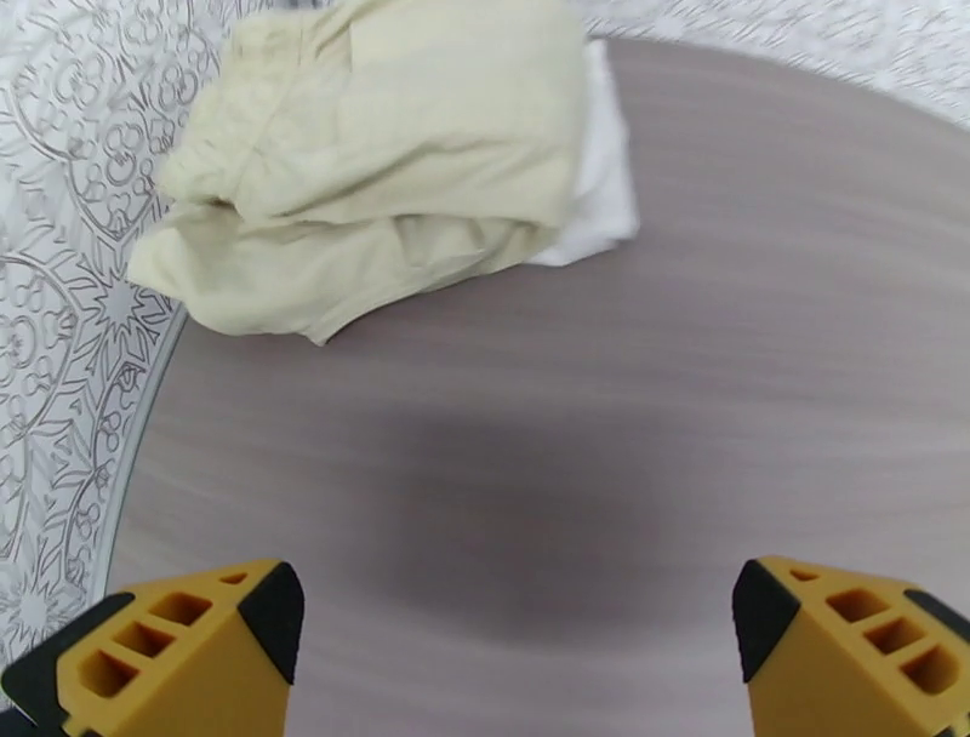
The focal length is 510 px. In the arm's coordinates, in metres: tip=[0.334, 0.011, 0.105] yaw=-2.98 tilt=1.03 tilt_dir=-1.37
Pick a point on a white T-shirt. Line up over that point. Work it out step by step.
White T-shirt: at (603, 194)
Going straight down, the gripper lands at: (520, 624)
Gap right in the picture ≈ 0.049 m
Gap up in the picture ≈ 0.204 m
Picture right, in the arm's axes = (cos(yaw), sin(yaw)) = (cos(-2.98), sin(-2.98)) = (-0.987, -0.161)
Picture up, in the arm's axes = (-sin(yaw), cos(yaw)) = (0.161, -0.987)
Move = gap right × picture right + gap up × picture up = 0.049 × (-0.987, -0.161) + 0.204 × (0.161, -0.987) = (-0.016, -0.209) m
Target = tip + move = (0.334, 0.011) + (-0.016, -0.209) = (0.318, -0.198) m
Distance to move = √((-0.016)² + (-0.209)²) = 0.210 m
Lined up before the move (within 0.02 m)? 0.210 ≥ 0.02, so no
